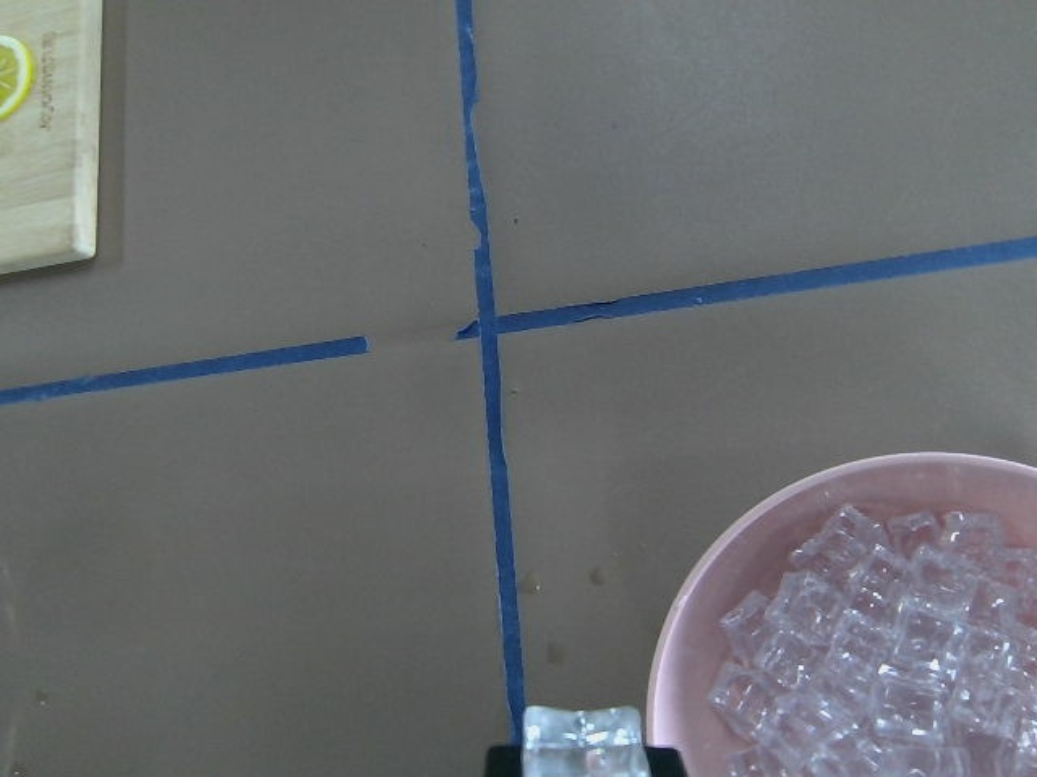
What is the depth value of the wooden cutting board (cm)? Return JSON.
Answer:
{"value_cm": 48.5}
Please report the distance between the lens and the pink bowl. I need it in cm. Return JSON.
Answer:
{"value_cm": 30.8}
